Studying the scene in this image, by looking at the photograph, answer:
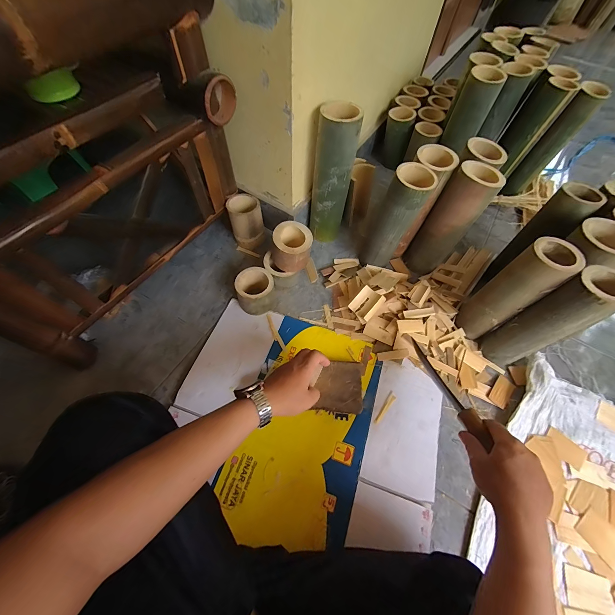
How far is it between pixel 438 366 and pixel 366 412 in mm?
197

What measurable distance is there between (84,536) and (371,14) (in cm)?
103.5

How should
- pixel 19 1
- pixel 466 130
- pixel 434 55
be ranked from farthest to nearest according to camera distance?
1. pixel 434 55
2. pixel 466 130
3. pixel 19 1

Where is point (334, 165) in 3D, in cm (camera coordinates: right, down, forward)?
(6.1, -31.8, 61.6)

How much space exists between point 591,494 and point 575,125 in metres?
0.893

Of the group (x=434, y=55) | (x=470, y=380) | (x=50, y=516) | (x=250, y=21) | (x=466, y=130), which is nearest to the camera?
(x=50, y=516)

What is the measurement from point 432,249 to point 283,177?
0.412m

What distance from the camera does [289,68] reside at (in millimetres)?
469

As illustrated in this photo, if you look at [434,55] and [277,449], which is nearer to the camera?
[277,449]

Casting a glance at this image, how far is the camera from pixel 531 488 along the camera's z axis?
329 millimetres

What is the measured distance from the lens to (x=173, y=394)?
1.943 ft

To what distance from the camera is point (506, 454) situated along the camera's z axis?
356 millimetres

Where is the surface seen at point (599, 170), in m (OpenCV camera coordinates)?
(1.285, -0.604, 1.210)

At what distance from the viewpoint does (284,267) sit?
0.652 m

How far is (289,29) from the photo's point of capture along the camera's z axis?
427 mm

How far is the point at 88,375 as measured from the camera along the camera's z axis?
1.959 feet

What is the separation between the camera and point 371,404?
591 millimetres

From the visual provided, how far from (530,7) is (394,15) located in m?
1.726

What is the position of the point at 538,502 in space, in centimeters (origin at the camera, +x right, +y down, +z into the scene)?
(27.1, 22.9, 32.2)

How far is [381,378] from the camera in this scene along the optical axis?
621mm

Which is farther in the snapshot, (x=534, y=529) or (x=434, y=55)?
(x=434, y=55)

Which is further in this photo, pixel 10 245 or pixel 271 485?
pixel 271 485

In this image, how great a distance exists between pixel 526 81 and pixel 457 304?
0.622 meters
